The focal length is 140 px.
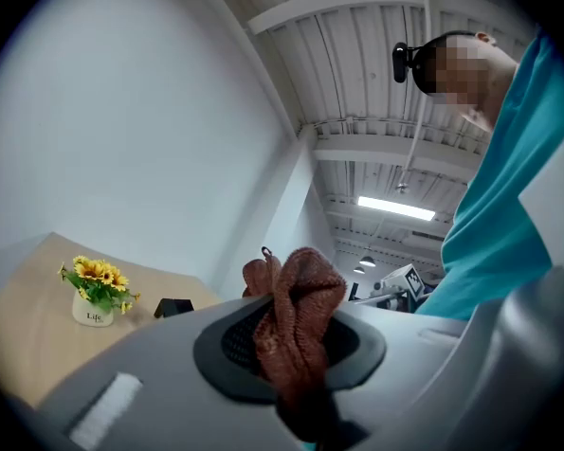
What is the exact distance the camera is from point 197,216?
90.3 centimetres

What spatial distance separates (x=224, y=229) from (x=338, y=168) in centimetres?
207.4

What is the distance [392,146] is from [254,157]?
4.902 feet

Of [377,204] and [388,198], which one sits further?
[388,198]

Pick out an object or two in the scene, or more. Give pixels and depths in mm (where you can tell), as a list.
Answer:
- cloth [293, 316]
- phone [173, 308]: 347 mm

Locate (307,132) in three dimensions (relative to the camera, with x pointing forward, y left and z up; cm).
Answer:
(155.6, -31.5, 114.5)

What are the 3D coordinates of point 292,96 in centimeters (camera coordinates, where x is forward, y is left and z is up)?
(127.1, -11.9, 144.7)

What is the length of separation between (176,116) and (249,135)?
0.62m

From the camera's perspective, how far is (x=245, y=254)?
1.23m

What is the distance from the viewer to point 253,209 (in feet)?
4.45

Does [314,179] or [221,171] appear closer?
[221,171]

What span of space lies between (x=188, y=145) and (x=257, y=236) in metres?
0.88

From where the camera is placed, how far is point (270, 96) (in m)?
1.11

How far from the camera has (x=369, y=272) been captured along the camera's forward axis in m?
4.58

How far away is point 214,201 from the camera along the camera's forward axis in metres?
0.99

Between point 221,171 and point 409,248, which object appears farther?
point 409,248

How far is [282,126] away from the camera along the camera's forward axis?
4.614ft

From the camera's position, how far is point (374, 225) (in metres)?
3.50
